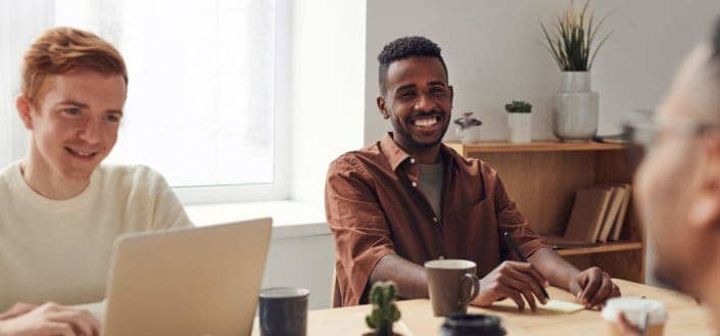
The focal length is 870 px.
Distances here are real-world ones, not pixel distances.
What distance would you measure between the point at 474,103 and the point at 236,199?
104cm

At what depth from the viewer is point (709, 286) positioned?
60 cm

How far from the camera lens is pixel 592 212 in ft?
11.8

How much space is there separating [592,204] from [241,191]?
145cm

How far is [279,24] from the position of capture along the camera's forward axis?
352 cm

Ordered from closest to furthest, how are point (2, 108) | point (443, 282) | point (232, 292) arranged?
point (232, 292) < point (443, 282) < point (2, 108)

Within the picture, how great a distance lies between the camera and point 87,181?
76.7 inches

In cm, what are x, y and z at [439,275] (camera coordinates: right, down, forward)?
(16, 22, 176)

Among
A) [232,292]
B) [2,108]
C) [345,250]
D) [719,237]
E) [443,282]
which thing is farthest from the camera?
[2,108]

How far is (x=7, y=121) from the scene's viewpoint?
9.53 feet

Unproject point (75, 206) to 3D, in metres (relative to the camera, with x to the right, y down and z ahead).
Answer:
(-0.62, 0.09, 1.90)

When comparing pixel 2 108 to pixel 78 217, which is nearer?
pixel 78 217

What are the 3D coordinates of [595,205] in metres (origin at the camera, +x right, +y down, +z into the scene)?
(0.97, 0.16, 3.57)

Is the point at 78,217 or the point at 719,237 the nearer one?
the point at 719,237

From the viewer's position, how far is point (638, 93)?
388 cm

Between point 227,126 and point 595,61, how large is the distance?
63.5 inches

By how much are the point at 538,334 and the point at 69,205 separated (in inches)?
40.6

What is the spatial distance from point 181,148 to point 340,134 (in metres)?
0.62

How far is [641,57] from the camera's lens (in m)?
3.87

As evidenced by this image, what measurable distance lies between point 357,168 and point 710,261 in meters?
1.84

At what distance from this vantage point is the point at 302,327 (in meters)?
1.51

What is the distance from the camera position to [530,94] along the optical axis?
3637 millimetres

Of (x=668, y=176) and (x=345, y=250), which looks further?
(x=345, y=250)
